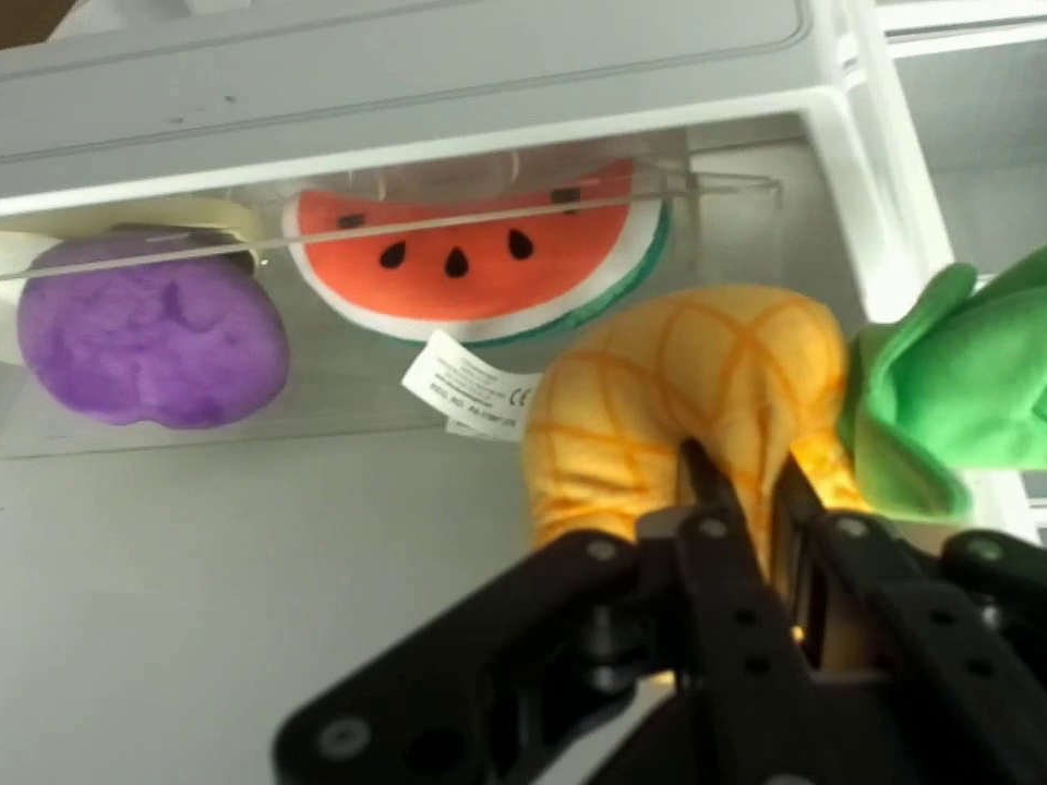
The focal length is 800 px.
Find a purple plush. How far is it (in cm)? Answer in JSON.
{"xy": [155, 337], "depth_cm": 26.0}
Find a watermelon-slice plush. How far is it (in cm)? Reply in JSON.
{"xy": [471, 267], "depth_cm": 27.2}
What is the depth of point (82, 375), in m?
0.26
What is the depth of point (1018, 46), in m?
0.89
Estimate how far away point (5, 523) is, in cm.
36.1
